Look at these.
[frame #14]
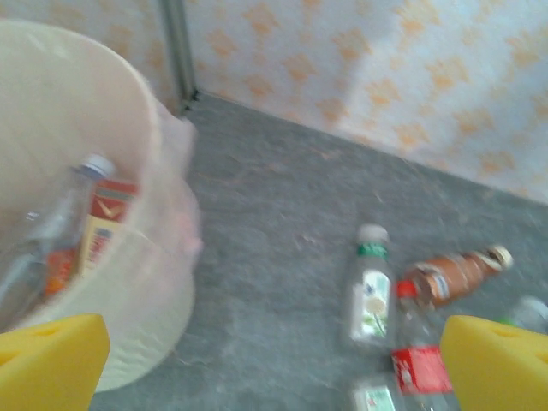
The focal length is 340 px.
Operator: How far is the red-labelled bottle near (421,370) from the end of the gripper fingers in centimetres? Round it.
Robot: 35 centimeters.
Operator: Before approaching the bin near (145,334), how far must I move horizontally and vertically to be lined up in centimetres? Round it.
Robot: 12 centimeters to the left, 17 centimeters down.
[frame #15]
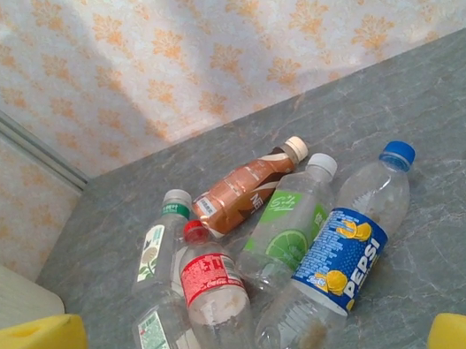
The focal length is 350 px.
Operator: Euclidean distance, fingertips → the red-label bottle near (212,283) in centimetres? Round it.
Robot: 26 centimeters.
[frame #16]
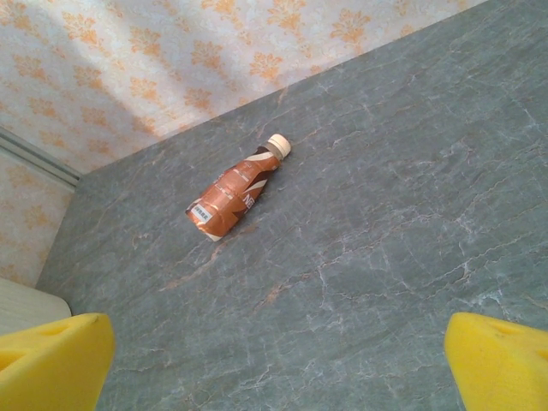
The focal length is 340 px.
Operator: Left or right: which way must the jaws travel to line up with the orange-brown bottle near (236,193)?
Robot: Left.
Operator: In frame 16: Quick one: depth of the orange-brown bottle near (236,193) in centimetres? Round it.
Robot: 42 centimeters.
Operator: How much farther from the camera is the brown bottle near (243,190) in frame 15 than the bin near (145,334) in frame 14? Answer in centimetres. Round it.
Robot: 10 centimeters.
